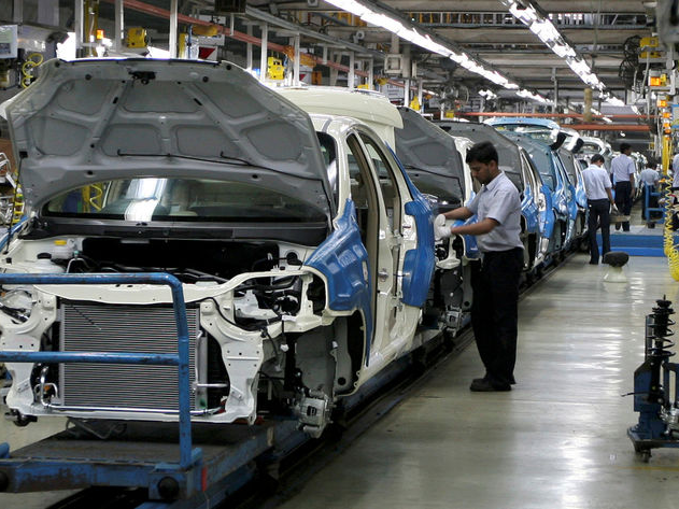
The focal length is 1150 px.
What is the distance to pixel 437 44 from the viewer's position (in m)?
21.0

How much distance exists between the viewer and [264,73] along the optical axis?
709 inches

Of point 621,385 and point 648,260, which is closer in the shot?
point 621,385

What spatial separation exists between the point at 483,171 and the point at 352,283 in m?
2.85

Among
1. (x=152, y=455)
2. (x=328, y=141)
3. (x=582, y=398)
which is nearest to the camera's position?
(x=152, y=455)

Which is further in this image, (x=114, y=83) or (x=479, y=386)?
(x=479, y=386)

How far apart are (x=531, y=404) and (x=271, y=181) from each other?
3.31m

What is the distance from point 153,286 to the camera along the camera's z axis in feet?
15.7

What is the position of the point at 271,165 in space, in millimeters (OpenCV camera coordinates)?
(-314, -414, 5335)

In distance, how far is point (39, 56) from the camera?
13.2 metres

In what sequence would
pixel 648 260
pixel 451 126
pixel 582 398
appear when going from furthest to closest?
pixel 648 260, pixel 451 126, pixel 582 398

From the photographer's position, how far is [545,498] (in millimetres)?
5569

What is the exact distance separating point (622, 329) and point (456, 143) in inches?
102

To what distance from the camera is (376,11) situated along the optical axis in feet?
53.0

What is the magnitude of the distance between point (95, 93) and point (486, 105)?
3587cm

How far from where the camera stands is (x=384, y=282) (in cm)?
656

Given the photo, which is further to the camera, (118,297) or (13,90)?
(13,90)

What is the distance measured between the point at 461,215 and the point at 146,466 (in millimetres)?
4064

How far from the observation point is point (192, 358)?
477 centimetres

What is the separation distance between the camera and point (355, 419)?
7.35 meters

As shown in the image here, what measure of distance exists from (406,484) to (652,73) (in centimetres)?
1726

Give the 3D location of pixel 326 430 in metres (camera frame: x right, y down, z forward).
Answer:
(-0.08, 1.04, 6.78)

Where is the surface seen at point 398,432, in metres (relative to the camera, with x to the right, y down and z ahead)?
(0.36, 1.08, 7.02)
